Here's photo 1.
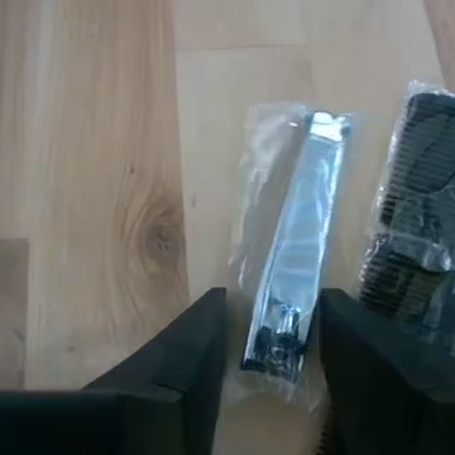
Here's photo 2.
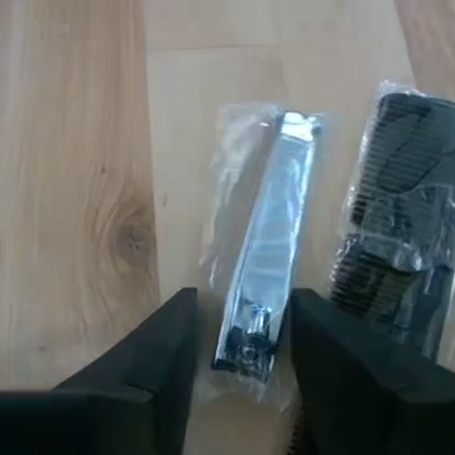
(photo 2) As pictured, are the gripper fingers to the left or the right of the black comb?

Left

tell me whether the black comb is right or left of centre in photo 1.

Right

